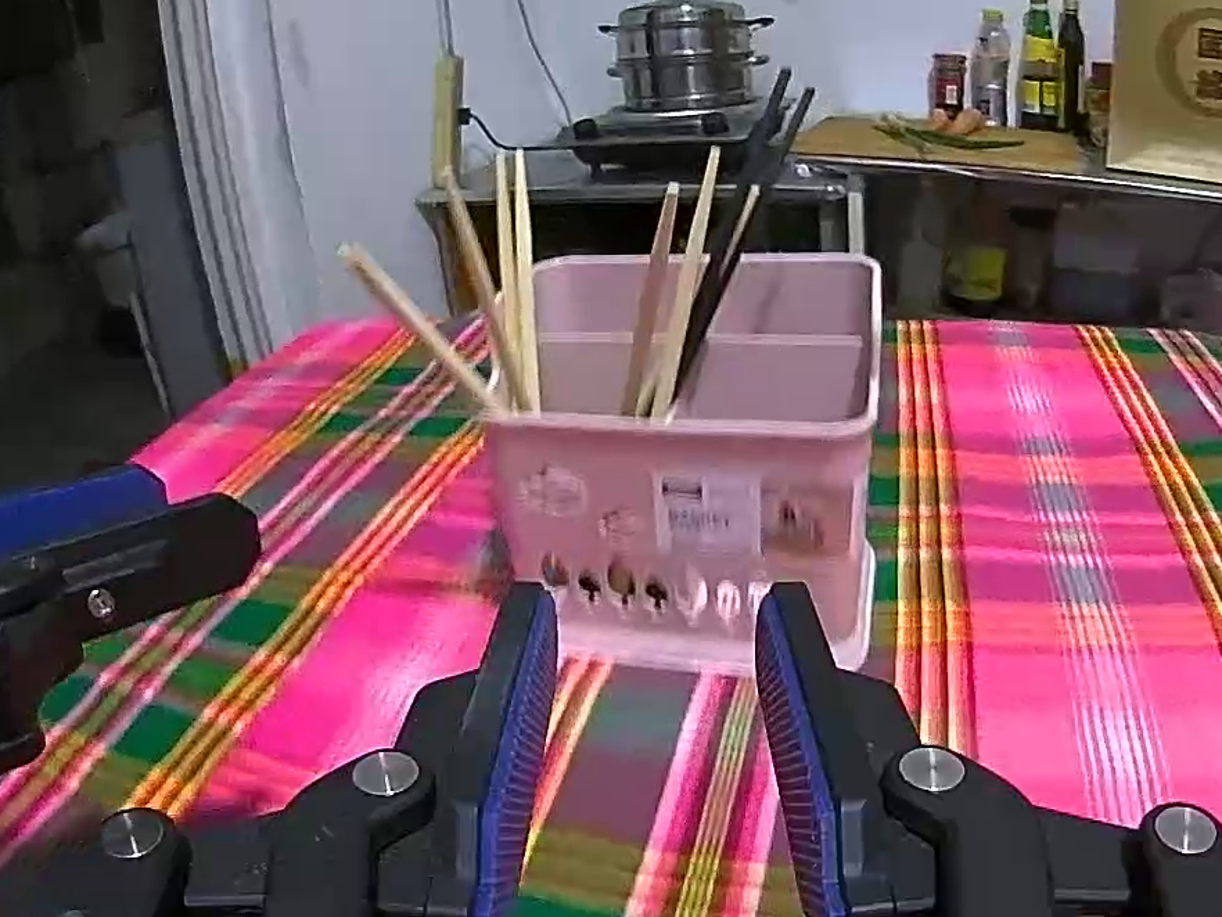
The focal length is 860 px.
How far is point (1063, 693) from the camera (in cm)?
28.6
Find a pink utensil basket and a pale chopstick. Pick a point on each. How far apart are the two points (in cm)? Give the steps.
Pink utensil basket: pixel (658, 532), depth ~ 31.0 cm
Pale chopstick: pixel (643, 338), depth ~ 32.6 cm
Offset across the image ~ 7.2 cm
Depth offset = 32.6 - 31.0 = 1.6 cm
Total distance = sqrt(offset across the image**2 + depth offset**2) = sqrt(7.2**2 + 1.6**2) = 7.4 cm
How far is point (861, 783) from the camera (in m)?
0.080
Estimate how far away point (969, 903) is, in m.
0.062
